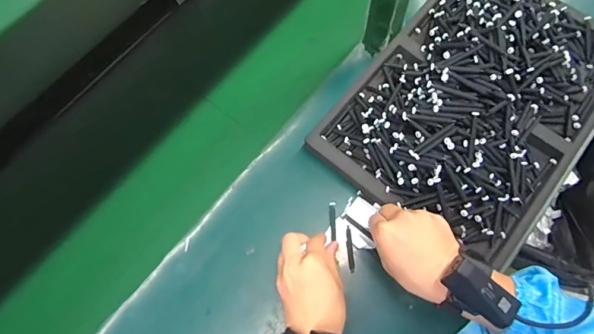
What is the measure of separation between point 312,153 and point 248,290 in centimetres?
20.5

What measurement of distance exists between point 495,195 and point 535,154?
99mm

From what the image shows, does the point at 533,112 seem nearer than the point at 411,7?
Yes

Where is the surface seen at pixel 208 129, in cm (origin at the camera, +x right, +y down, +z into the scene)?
(-14.1, -6.0, 63.2)

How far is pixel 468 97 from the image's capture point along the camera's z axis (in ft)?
1.63

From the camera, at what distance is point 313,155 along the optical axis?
1.861 ft

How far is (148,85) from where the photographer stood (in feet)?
2.43

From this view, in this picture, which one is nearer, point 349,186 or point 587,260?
point 349,186

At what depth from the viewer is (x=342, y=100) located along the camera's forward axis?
1.888 feet

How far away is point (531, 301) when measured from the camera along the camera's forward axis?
40.3 centimetres

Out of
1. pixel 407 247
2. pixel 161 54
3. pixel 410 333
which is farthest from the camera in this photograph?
pixel 161 54

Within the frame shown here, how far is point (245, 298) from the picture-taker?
517 mm

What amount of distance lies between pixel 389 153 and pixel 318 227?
14.1 centimetres

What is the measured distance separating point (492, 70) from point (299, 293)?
38.3 cm

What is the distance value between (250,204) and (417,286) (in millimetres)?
243

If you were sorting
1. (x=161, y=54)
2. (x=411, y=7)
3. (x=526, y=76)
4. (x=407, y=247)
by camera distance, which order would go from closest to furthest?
(x=407, y=247) < (x=526, y=76) < (x=411, y=7) < (x=161, y=54)

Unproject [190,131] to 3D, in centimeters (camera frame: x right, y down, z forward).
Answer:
(-16.8, -5.6, 62.5)

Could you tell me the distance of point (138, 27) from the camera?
0.71m

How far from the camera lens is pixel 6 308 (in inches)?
21.73

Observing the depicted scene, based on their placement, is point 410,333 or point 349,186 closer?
point 410,333

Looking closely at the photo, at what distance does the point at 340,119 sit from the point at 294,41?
184 millimetres

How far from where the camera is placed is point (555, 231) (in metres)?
0.97

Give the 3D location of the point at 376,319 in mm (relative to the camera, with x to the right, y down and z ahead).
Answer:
(103, 196, 510)
